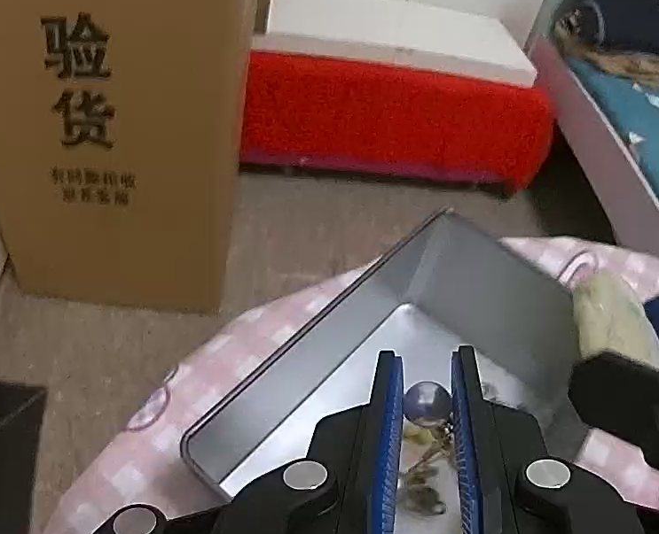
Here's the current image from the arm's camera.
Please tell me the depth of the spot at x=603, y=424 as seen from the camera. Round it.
4 in
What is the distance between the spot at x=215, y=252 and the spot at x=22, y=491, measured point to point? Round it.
22 in
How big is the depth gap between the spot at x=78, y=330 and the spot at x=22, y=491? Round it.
9 in
